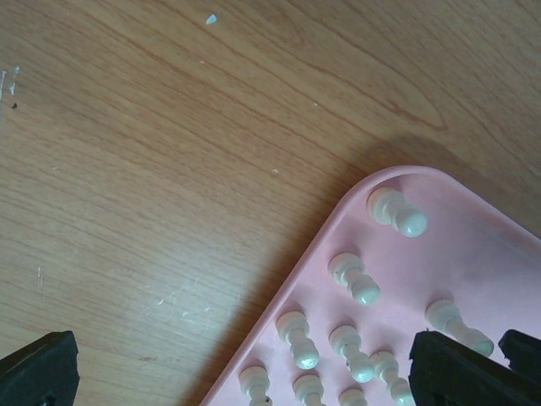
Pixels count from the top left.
What's the distance from the claw tips to the pink tray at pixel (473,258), in inches?
Answer: 5.9 in
